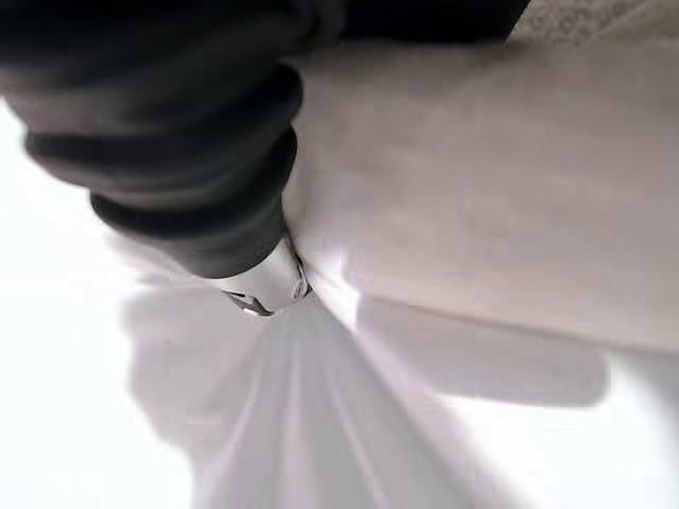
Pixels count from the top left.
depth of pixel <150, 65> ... 8.6 cm
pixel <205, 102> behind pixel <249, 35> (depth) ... 2.2 cm
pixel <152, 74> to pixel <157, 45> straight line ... 0.7 cm
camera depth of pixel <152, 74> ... 8.8 cm
